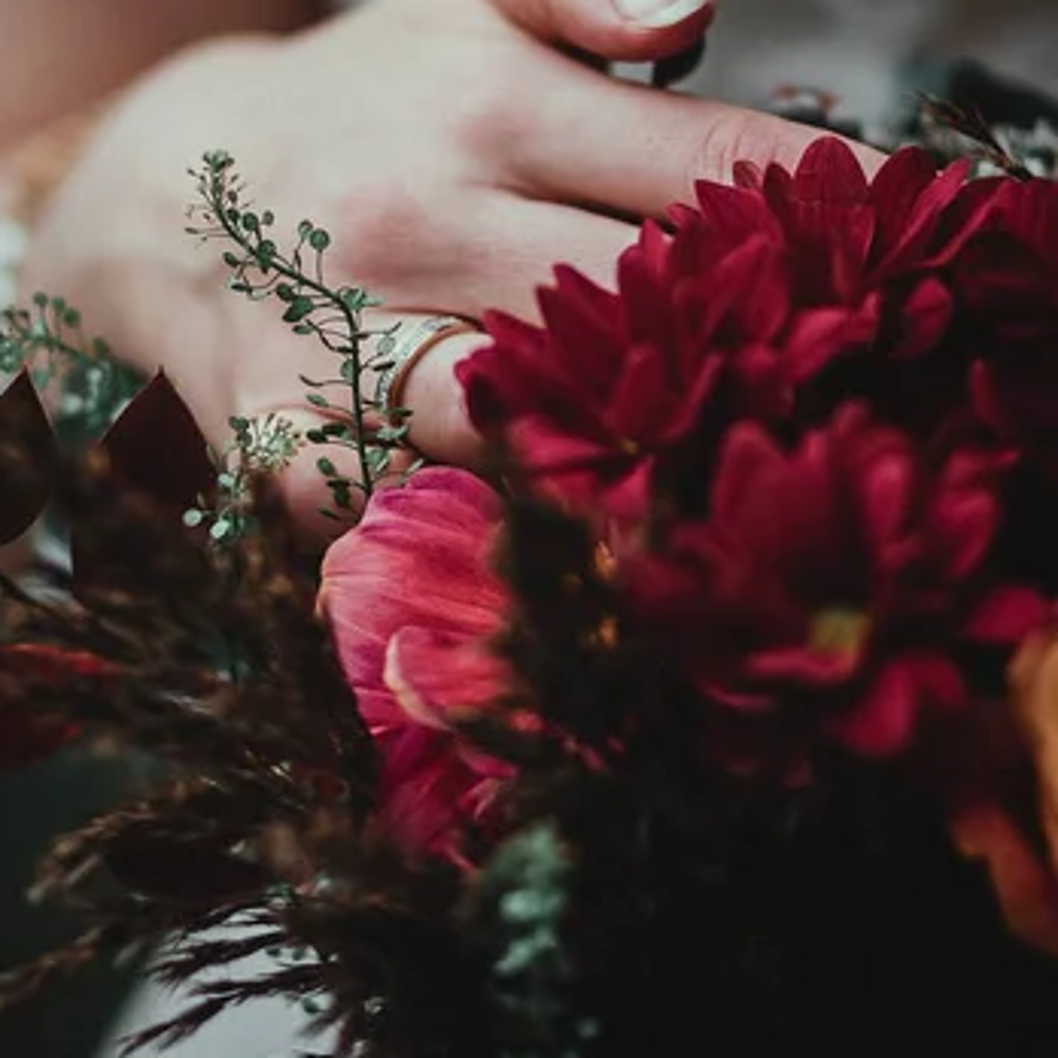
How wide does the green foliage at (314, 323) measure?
roughly 3 centimeters
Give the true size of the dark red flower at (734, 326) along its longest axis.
roughly 7 centimeters
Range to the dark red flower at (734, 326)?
roughly 38 centimeters
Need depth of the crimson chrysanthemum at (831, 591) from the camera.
roughly 36 centimeters
